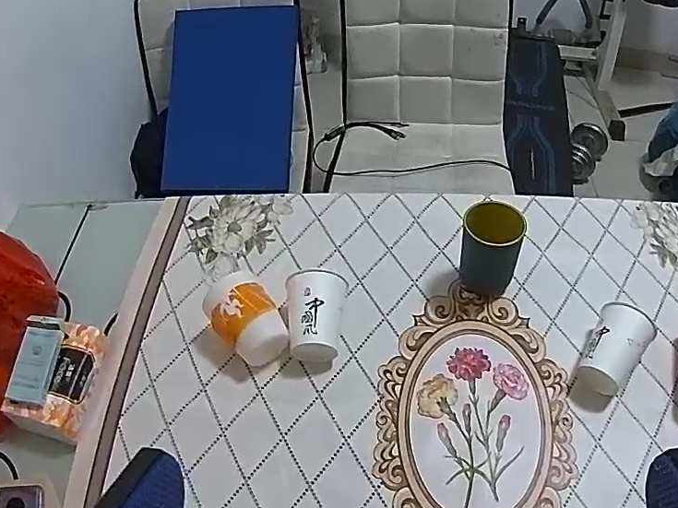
**Question:** Suppose the white cup at 313,294 gets towed away from the dark green cup at 492,236. Which side of the white cup at 313,294 is at the back, left or right?
A. right
B. left
**Answer:** A.

**Question:** If this photo were rotated 90 degrees counterclockwise, would the dark green cup at 492,236 end up nearer the top or bottom?
A. top
B. bottom
**Answer:** A.

